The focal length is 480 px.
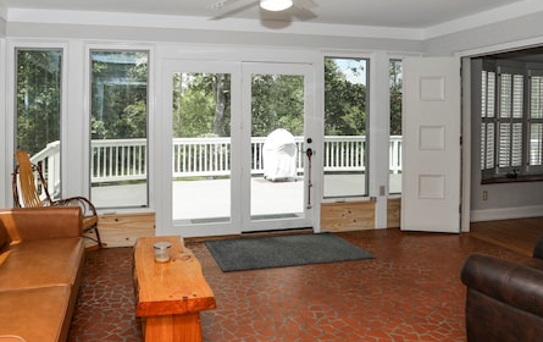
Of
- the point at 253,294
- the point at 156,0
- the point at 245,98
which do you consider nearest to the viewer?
the point at 253,294

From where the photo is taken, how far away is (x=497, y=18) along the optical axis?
5113mm

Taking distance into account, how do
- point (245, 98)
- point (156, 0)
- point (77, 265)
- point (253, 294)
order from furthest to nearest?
point (245, 98), point (156, 0), point (253, 294), point (77, 265)

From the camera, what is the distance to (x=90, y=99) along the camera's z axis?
515cm

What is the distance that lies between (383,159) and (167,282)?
13.6 ft

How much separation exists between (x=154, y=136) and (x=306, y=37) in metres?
2.18

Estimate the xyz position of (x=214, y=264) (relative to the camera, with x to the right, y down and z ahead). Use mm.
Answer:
(-546, 881, 4558)

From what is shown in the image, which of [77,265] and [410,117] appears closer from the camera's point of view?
[77,265]

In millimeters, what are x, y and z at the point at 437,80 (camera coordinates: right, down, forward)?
(2007, -1105, 5843)

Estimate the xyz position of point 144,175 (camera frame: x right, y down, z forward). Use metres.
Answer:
(-1.44, 0.05, 5.39)

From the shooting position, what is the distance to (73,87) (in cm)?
506

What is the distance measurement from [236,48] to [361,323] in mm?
3501

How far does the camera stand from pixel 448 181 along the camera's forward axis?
232 inches

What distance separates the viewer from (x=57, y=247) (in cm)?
339

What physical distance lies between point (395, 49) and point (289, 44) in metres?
1.44

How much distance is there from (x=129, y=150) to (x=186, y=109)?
0.79 meters

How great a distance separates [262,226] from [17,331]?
3.94m

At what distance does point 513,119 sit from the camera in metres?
7.06

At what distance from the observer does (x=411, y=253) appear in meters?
5.03

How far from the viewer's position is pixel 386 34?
240 inches

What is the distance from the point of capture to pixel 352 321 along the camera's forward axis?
3.30m

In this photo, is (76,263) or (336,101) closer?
(76,263)

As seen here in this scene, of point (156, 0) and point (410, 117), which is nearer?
point (156, 0)
